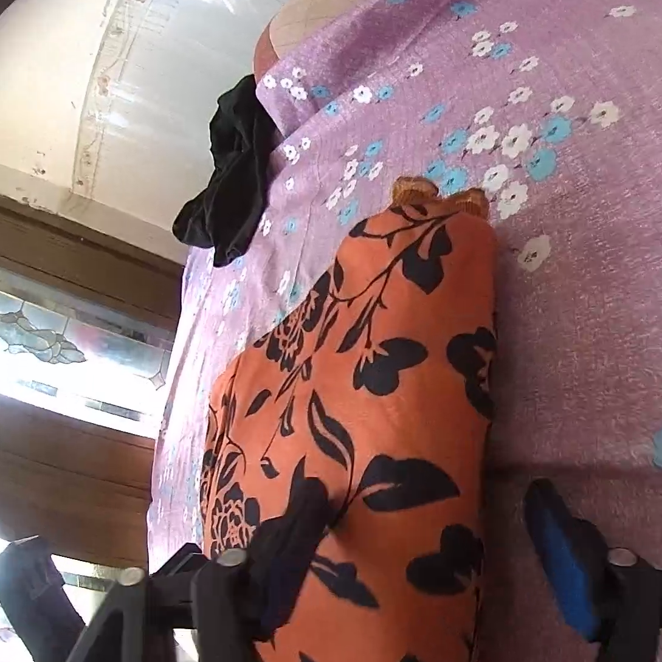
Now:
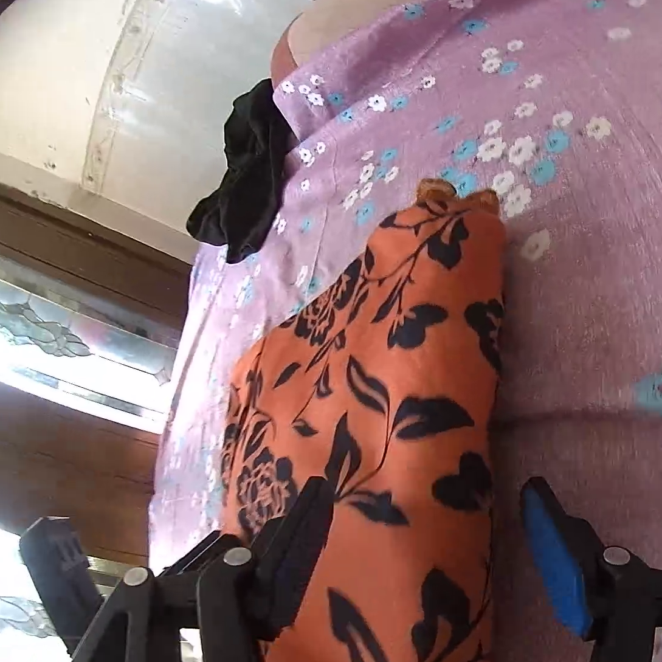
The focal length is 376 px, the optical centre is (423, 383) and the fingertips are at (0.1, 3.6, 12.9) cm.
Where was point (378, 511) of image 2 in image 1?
[344, 586]
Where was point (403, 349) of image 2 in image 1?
[373, 394]
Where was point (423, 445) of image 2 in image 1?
[396, 519]
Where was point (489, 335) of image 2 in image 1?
[477, 373]
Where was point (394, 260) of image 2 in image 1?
[364, 277]
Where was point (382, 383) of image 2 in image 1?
[344, 429]
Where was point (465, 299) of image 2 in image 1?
[448, 331]
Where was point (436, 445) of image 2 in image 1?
[412, 518]
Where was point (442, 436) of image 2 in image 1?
[419, 509]
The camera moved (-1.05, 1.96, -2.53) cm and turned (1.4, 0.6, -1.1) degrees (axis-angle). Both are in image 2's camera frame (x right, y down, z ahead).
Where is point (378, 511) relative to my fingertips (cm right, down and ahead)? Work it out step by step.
Same point in image 1: (344, 586)
Lens distortion: too large to triangulate
Depth ~ 12.6 cm
Right of the camera ~ -1.6 cm
Down from the camera ~ 4.5 cm
From the fingertips = (right, down, depth) - fingertips = (-1.6, 4.5, 12.6) - (0.1, 3.6, 12.9) = (-1.7, 0.9, -0.3) cm
Between the fingers? yes
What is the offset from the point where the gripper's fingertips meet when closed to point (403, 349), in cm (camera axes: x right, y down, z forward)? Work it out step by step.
Same point in image 1: (373, 394)
Lens distortion: small
Corrected for the turn = (373, 394) rotated by (-1.4, -0.6, 1.1) degrees = (369, 402)
Disparity in y = 402 - 349 = 53 px
Pixels from centre = 402 - 383 = 19 px
Depth = (focal length * move down - pixels from centre * move ahead) / disparity = (376 * 1.96 - 19 * (-2.53)) / 53 = (736.96 - (-48.07)) / 53 = 785.03 / 53 = 14.8 cm
Right of the camera = (x - centre x) * depth / focal length = (403 - 423) * 14.8 / 376 = -0.8 cm
Down from the camera = (y - centre y) * depth / focal length = (349 - 383) * 14.8 / 376 = -1.3 cm
From the fingertips = (right, down, depth) - fingertips = (-0.8, -1.3, 14.8) - (0.1, 3.6, 12.9) = (-0.9, -4.9, 1.9) cm
Between the fingers? no
